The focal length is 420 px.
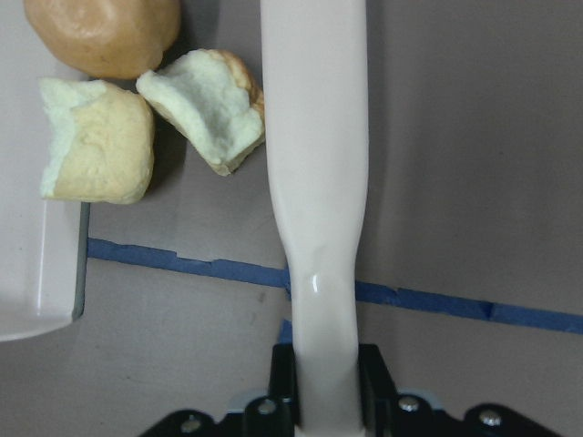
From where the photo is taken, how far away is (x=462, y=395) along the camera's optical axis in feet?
0.728

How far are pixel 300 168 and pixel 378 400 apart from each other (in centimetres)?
8.3

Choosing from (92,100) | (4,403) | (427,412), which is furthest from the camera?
(4,403)

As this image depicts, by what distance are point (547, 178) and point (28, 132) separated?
273mm

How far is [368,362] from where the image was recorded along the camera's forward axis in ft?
0.465

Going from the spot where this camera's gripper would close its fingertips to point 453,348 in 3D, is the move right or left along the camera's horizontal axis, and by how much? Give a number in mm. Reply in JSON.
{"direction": "right", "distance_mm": 72}

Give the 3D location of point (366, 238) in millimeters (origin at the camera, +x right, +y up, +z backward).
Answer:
(38, -11, -221)

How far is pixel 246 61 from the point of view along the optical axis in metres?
0.221

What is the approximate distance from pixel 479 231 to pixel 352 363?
112mm

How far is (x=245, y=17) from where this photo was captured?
8.71 inches

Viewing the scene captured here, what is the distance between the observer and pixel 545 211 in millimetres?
223

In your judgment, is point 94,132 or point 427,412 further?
point 94,132

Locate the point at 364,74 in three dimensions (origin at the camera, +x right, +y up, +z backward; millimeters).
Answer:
(28, 57, -166)

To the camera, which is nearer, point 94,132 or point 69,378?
point 94,132

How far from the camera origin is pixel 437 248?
222 millimetres

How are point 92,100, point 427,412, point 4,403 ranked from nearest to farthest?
1. point 427,412
2. point 92,100
3. point 4,403

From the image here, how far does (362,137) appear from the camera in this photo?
16.3cm

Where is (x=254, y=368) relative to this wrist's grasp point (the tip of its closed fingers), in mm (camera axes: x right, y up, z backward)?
(-32, -21, -61)

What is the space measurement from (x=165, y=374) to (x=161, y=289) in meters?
0.044

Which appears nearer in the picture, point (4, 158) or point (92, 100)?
point (92, 100)

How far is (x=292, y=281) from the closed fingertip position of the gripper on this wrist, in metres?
0.036

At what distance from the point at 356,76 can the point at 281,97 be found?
30 millimetres

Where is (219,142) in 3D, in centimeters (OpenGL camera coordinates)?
(-3.3, 3.4, -19.0)

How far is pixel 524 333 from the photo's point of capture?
8.75 inches

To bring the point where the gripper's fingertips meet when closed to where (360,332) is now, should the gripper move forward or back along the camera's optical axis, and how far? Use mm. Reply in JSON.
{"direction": "forward", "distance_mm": 61}

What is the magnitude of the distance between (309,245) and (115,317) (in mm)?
124

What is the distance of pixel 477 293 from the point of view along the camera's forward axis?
0.222 m
